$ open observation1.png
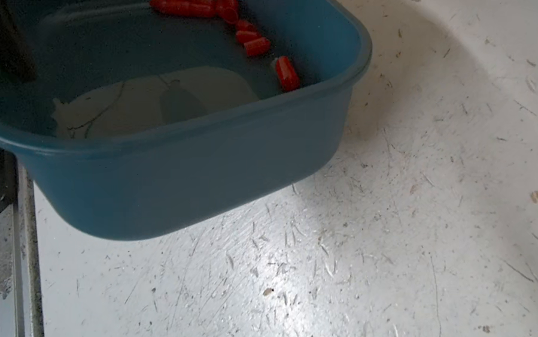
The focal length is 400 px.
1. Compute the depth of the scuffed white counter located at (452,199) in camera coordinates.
About 0.207 meters from the camera.
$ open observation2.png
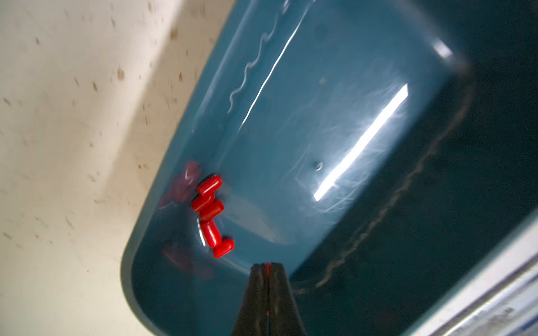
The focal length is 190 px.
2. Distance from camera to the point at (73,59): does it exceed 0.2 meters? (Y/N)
N
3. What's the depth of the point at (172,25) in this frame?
Looks like 0.117 meters.
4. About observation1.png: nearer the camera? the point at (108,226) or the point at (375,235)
It's the point at (108,226).
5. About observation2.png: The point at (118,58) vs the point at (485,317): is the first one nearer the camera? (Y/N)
Y
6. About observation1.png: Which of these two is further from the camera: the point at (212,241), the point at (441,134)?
The point at (212,241), by depth.
